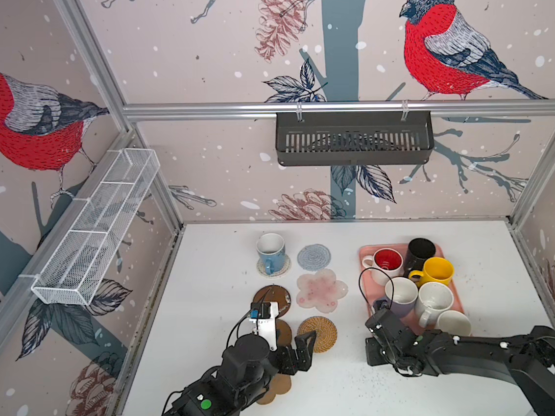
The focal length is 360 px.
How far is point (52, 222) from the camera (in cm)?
73.2
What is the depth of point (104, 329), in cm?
89.2
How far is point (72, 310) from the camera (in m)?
0.794
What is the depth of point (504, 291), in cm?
106.1
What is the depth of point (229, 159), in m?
1.099
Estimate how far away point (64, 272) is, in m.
0.707
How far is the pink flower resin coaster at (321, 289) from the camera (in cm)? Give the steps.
Opposite edges: (297, 283), (345, 295)
True size: about 14.8 cm
Apparent size = sqrt((345 - 297)^2 + (295 - 283)^2) = 49 px
Depth = focal length * true size / apparent size = 360 * 14.8 / 49 = 108.7 cm
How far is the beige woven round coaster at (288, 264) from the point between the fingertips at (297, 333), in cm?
38.0
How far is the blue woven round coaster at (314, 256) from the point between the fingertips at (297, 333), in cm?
39.2
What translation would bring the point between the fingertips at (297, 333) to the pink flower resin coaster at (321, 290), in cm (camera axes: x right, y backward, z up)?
4.5, -28.3, 6.2
